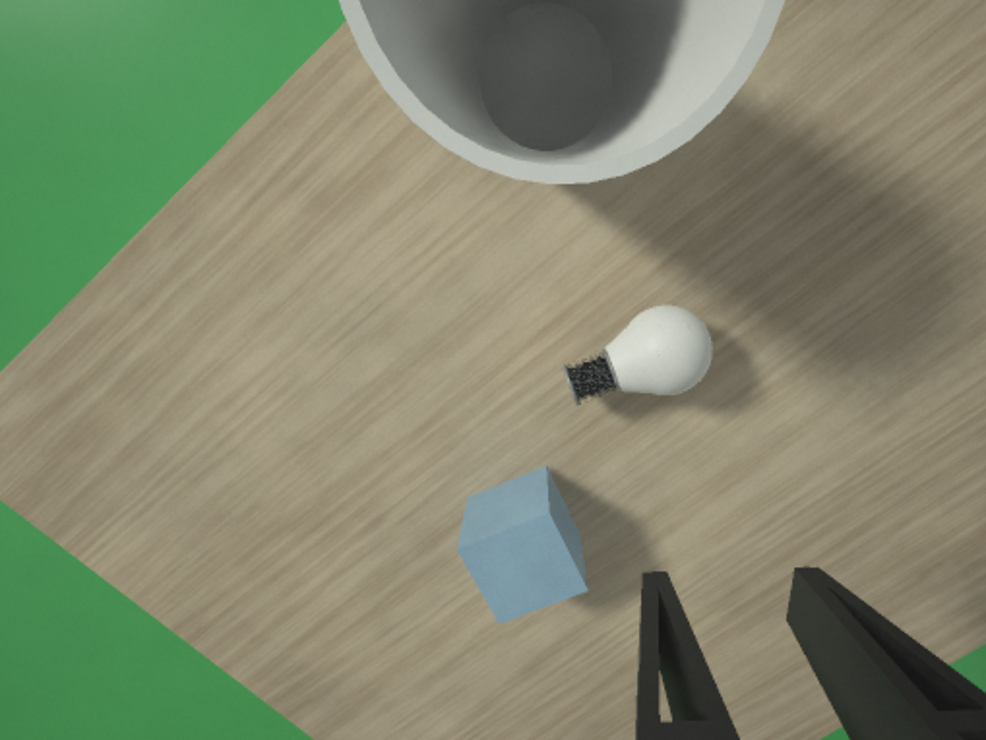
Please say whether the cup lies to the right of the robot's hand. No.
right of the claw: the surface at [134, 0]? No.
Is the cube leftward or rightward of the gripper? left
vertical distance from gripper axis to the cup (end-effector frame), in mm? 109 up
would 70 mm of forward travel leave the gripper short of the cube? Yes.
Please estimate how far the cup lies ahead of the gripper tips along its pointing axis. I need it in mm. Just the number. 134
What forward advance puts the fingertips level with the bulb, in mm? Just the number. 106
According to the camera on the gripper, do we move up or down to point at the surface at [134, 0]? up
